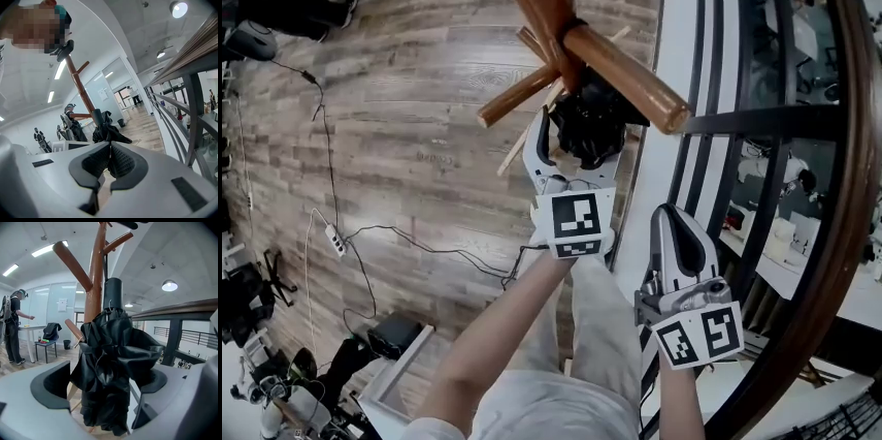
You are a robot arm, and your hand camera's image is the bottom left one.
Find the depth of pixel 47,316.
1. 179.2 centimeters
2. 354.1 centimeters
1. 179.2 centimeters
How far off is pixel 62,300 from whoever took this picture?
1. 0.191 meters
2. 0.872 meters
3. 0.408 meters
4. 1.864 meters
4. 1.864 meters
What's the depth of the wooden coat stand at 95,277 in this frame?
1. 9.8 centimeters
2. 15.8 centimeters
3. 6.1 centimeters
1. 9.8 centimeters
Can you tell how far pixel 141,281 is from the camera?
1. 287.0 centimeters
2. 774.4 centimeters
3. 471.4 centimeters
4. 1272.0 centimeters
1. 287.0 centimeters
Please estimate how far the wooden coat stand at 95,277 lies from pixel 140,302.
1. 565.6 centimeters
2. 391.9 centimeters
1. 565.6 centimeters
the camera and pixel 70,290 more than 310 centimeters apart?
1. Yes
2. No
2. No
